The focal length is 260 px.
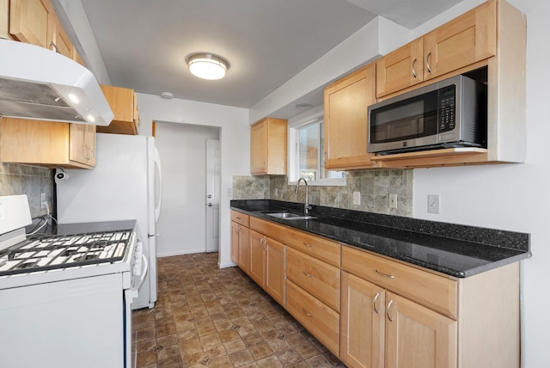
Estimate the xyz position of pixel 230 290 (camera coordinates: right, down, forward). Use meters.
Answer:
(-0.50, 1.20, 2.93)

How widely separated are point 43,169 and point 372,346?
263 cm

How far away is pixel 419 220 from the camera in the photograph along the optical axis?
1.81 m

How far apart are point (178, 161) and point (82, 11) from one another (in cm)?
275

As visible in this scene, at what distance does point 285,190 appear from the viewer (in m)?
3.60

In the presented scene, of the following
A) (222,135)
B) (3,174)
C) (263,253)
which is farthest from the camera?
(222,135)

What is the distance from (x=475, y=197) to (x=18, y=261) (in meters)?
2.31

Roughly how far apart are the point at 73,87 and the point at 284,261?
1909 mm

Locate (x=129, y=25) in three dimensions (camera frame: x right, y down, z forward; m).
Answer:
(-1.05, -1.14, 1.87)

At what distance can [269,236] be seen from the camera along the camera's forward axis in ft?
8.46

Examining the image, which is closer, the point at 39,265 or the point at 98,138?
the point at 39,265

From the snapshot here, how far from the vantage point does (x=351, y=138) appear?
1.98 m

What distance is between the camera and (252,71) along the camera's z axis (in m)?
2.65

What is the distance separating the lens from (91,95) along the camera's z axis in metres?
1.02

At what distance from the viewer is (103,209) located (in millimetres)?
2258

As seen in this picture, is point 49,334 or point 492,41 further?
point 492,41

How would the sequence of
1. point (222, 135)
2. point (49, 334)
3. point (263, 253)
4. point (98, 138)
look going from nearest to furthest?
point (49, 334), point (98, 138), point (263, 253), point (222, 135)

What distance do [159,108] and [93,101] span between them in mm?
2449

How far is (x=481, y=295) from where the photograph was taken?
1.12m

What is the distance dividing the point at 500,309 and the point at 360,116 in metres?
1.35

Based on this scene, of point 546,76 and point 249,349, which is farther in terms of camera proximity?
point 249,349

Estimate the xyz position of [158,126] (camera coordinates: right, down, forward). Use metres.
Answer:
(-1.85, -0.91, 4.14)

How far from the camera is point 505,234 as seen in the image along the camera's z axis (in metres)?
1.39
